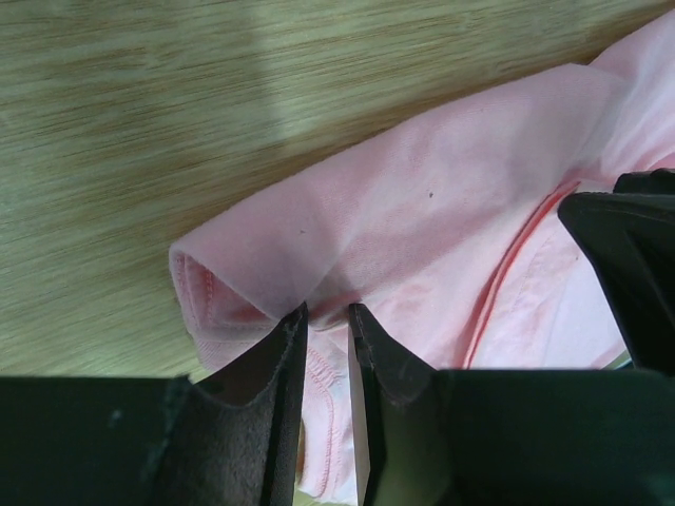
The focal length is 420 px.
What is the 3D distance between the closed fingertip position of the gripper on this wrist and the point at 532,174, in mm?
95

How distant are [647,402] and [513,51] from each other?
132 mm

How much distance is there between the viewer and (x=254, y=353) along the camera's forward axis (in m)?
0.093

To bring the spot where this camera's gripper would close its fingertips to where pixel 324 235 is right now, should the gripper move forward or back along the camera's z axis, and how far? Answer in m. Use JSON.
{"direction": "back", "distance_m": 0.023}

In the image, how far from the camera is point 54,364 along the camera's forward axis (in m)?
0.116

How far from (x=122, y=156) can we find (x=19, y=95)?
0.021 meters

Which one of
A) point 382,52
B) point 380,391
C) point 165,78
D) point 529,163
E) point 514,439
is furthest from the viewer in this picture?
point 529,163

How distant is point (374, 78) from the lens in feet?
0.376

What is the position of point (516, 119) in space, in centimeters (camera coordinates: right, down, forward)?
(6.1, -4.7, 14.2)

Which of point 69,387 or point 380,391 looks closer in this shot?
point 69,387

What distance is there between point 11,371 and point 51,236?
44 mm

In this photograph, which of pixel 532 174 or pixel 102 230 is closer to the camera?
pixel 102 230

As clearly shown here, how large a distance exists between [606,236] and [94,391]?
0.544 ft

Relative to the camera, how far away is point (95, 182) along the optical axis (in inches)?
3.74

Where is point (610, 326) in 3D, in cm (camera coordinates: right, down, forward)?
(21.1, 5.5, 31.9)

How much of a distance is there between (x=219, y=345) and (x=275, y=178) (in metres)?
0.058

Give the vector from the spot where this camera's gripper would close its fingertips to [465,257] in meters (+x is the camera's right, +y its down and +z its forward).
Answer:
(0.057, -0.017, 0.024)

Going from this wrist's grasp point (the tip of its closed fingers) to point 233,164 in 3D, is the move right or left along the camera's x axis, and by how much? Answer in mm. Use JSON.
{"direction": "left", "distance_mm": 24}

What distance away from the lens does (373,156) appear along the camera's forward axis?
0.124 m

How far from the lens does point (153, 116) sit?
0.305 ft

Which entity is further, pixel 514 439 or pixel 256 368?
pixel 256 368

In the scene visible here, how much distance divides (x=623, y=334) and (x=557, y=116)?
82mm

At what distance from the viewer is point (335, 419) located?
19.5cm

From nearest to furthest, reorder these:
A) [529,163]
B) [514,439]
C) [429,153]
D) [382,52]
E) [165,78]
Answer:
[514,439] → [165,78] → [382,52] → [429,153] → [529,163]

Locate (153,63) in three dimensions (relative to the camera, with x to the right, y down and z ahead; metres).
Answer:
(-0.039, -0.041, 0.087)

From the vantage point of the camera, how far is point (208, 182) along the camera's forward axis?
0.108 m

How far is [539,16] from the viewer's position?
0.427 feet
